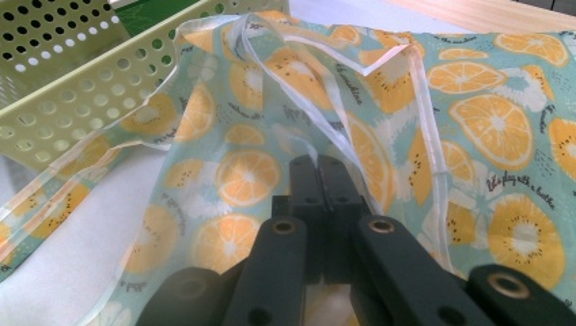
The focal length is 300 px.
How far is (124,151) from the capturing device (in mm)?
260

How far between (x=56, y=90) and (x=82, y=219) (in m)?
0.10

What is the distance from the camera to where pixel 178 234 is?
207mm

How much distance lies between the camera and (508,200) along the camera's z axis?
16.1 cm

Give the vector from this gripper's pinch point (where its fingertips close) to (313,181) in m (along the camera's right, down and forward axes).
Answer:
(0.000, 0.000, -0.015)

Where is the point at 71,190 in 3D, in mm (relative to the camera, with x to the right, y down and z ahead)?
(-179, 23, 243)

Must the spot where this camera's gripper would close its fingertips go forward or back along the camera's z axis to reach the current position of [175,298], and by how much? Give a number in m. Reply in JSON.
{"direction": "back", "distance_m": 0.057}

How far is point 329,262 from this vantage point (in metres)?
0.08

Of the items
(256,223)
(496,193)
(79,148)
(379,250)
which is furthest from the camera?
(79,148)

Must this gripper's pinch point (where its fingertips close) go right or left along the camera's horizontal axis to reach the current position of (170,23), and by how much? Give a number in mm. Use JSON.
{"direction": "left", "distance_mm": 99}

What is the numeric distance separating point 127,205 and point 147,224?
0.129 feet

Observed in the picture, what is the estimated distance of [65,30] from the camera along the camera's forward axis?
1.133 ft

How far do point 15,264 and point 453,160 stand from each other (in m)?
0.31

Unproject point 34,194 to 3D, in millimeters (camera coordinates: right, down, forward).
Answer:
(-200, 26, 232)

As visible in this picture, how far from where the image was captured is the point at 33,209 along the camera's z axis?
0.761 ft

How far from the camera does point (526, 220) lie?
0.509ft

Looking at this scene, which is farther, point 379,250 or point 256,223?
point 256,223

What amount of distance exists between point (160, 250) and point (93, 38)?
12.35 inches

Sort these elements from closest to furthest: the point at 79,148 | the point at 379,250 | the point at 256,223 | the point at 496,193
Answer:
the point at 379,250, the point at 496,193, the point at 256,223, the point at 79,148

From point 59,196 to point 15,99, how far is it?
0.15m

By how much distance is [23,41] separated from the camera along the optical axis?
327 millimetres

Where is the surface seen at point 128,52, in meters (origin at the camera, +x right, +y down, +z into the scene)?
(-0.118, -0.082, 0.218)

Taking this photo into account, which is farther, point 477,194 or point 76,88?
point 76,88

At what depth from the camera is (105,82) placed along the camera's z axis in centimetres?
22.2

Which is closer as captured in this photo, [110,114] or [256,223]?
[256,223]

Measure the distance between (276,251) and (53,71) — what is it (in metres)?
0.43

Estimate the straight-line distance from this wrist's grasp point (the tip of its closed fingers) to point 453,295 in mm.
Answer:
66
